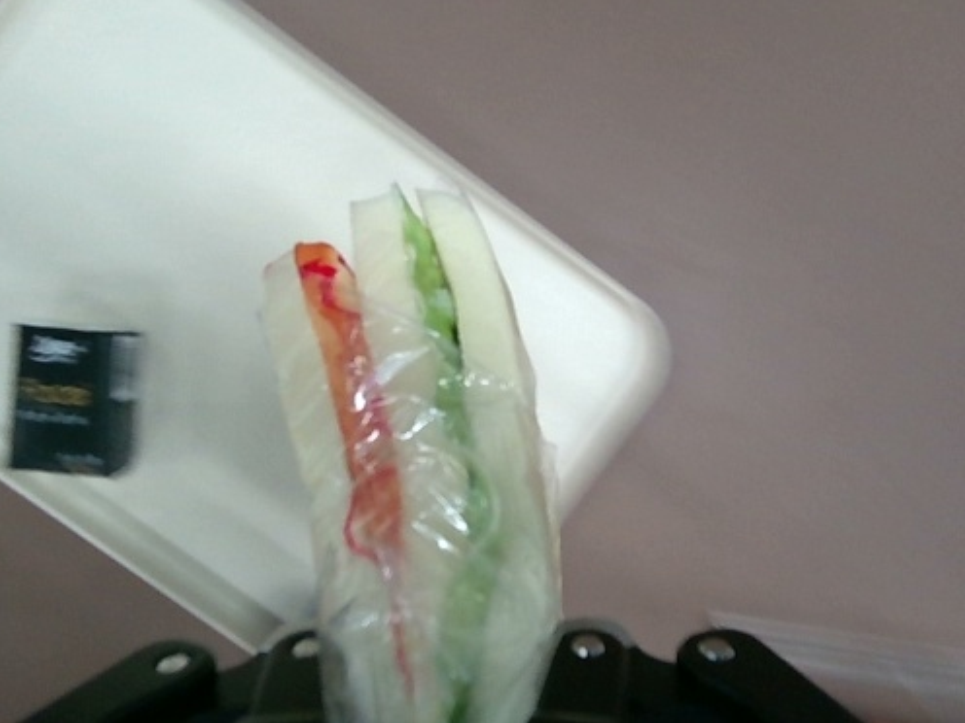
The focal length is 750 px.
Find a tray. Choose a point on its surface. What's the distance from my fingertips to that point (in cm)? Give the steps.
Where the fingertips would meet: at (459, 581), depth ≈ 15.5 cm
Tray: at (123, 142), depth ≈ 38.8 cm
Ahead = object depth − fingertip depth = 38.8 − 15.5 = 23.3 cm
Right of the fingertips ≈ -19.0 cm
Down from the fingertips ≈ -14.8 cm
Total distance = √(ahead² + right² + down²) = √(23.3² + (-19.0)² + (-14.8)²) = 33.5 cm
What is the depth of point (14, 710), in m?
0.398
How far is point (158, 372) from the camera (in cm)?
39.2
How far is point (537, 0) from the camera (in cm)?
39.2
